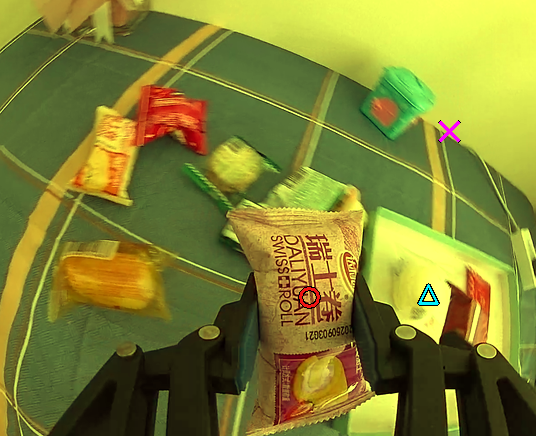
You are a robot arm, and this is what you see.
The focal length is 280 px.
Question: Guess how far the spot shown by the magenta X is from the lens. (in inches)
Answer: about 17.4 in

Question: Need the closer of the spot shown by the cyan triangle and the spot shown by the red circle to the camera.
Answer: the spot shown by the red circle

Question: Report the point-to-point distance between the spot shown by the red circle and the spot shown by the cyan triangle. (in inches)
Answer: about 7.6 in

